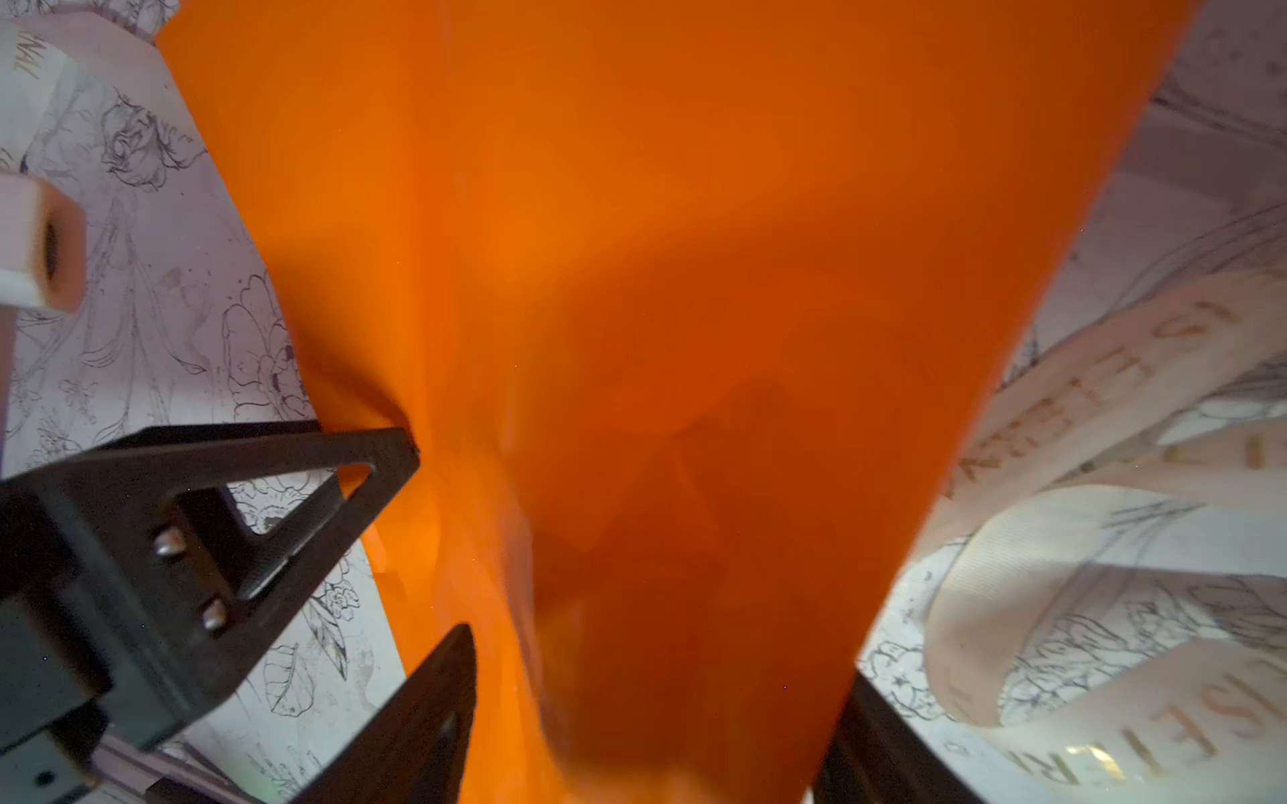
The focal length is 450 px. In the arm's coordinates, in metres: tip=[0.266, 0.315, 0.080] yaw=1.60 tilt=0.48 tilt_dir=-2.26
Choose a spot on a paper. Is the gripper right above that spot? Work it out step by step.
Paper: at (171, 350)
Spot straight below the gripper: (700, 514)
Offset right in the image ≈ -0.289 m
Offset up in the image ≈ 0.048 m
Image right, in the arm's axes = (cos(yaw), sin(yaw)) = (cos(1.60), sin(1.60)) = (-0.029, 1.000)
Image up, in the arm's axes = (-sin(yaw), cos(yaw)) = (-1.000, -0.029)
Move = offset right × image right + offset up × image up = -0.289 × (-0.029, 1.000) + 0.048 × (-1.000, -0.029) = (-0.040, -0.290) m
New position = tip + move = (0.266, 0.315) + (-0.040, -0.290) = (0.226, 0.025) m
Distance to move = √((-0.040)² + (-0.290)²) = 0.293 m
Lined up (within 0.02 m)? 0.293 ≥ 0.02, so no
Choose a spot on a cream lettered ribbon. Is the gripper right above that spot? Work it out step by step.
Cream lettered ribbon: at (1119, 372)
Spot straight below the gripper: (700, 514)
Offset right in the image ≈ 0.106 m
Offset up in the image ≈ 0.050 m
Image right, in the arm's axes = (cos(yaw), sin(yaw)) = (cos(1.60), sin(1.60)) = (-0.029, 1.000)
Image up, in the arm's axes = (-sin(yaw), cos(yaw)) = (-1.000, -0.029)
Move = offset right × image right + offset up × image up = 0.106 × (-0.029, 1.000) + 0.050 × (-1.000, -0.029) = (-0.053, 0.105) m
New position = tip + move = (0.266, 0.315) + (-0.053, 0.105) = (0.213, 0.420) m
Distance to move = √((-0.053)² + 0.105²) = 0.118 m
Lined up (within 0.02 m)? 0.118 ≥ 0.02, so no
